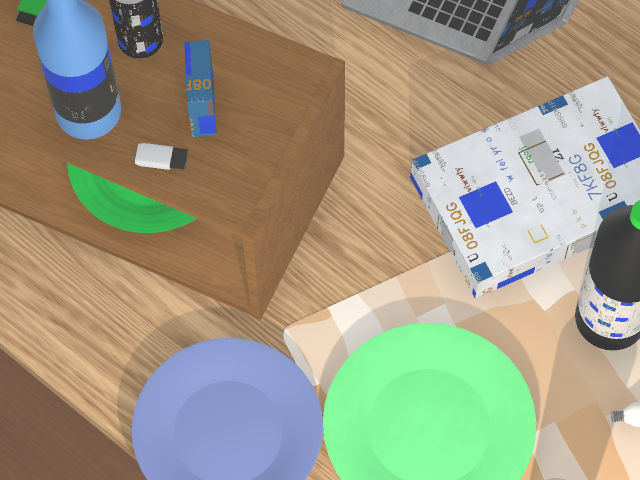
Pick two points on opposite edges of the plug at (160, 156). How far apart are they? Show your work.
Physical size ≈ 5.8 cm
Edge pixels: (136, 153), (186, 160)
Size in pixels = sqrt((186 - 136)^2 + (160 - 153)^2) = 50 px
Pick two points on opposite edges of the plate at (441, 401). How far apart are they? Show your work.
Physical size ≈ 24.7 cm
Edge pixels: (325, 401), (532, 401)
Size in pixels = 532 - 325 = 207 px
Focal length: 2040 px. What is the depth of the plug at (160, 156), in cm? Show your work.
Distance = focal length * physical size / size in pixels = 2040 * 5.8 / 50 = 236.6 cm
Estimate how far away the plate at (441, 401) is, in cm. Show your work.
Distance = focal length * physical size / size in pixels = 2040 * 24.7 / 207 = 243.4 cm
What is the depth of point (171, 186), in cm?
230.4
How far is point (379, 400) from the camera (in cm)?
245.7
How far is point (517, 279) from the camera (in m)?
2.519
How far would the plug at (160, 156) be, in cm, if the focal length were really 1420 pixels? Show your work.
Distance = focal length * physical size / size in pixels = 1420 * 5.8 / 50 = 164.7 cm
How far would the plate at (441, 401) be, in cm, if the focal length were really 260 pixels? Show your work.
Distance = focal length * physical size / size in pixels = 260 * 24.7 / 207 = 31.0 cm
